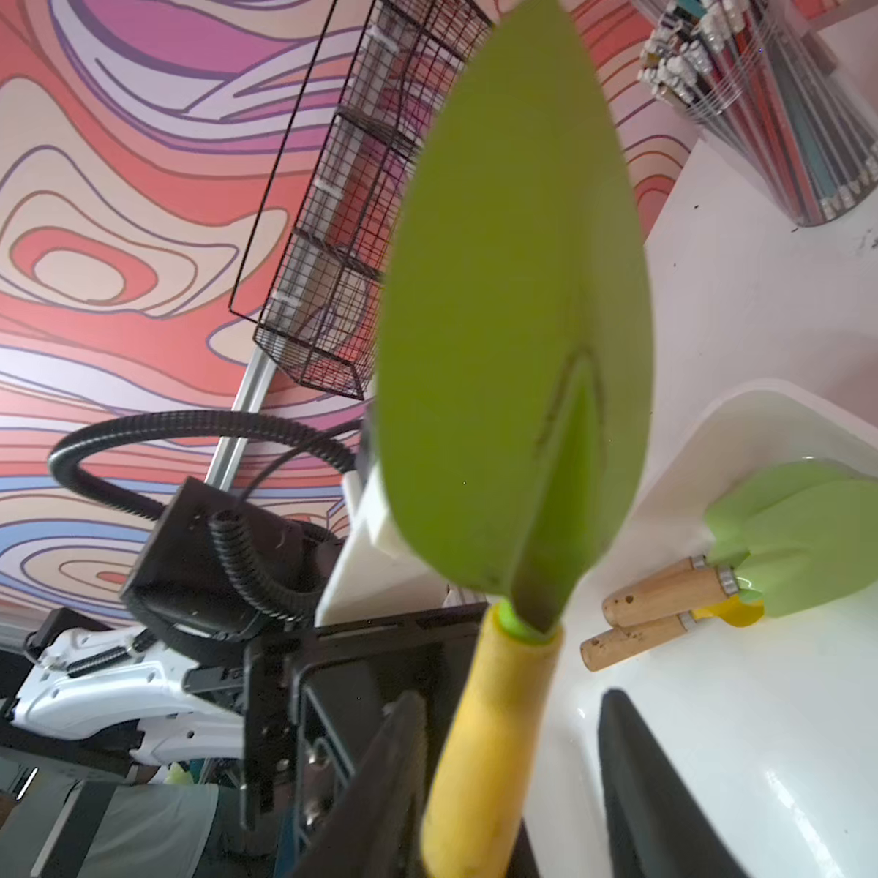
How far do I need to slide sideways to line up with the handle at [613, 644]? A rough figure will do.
8cm right.
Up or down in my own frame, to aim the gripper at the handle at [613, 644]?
Down.
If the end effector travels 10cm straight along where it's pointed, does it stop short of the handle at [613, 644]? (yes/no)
Yes.
